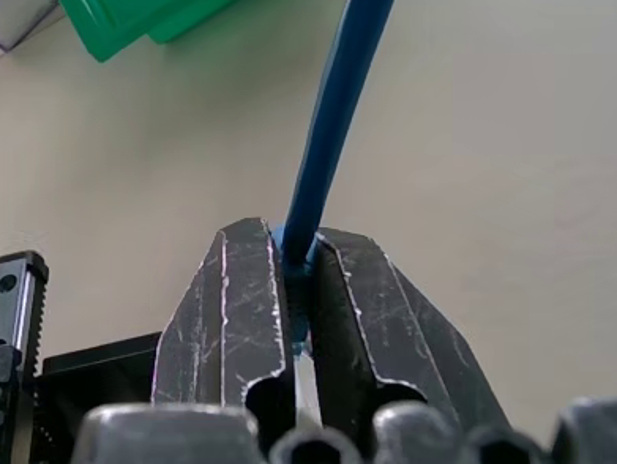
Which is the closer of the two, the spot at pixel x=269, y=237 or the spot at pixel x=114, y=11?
Out of the spot at pixel x=269, y=237 and the spot at pixel x=114, y=11, closest to the camera is the spot at pixel x=269, y=237.
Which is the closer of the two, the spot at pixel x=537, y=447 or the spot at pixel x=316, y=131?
Out of the spot at pixel x=537, y=447 and the spot at pixel x=316, y=131, closest to the camera is the spot at pixel x=537, y=447.
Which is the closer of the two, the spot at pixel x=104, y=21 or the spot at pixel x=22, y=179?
Out of the spot at pixel x=104, y=21 and the spot at pixel x=22, y=179, closest to the camera is the spot at pixel x=104, y=21.
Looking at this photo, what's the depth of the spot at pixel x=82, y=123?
The camera is separated from the spot at pixel x=82, y=123 by 29.4 centimeters.
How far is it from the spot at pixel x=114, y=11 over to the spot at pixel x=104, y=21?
The actual distance between the spot at pixel x=114, y=11 and the spot at pixel x=104, y=21 is close to 0.5 centimeters.
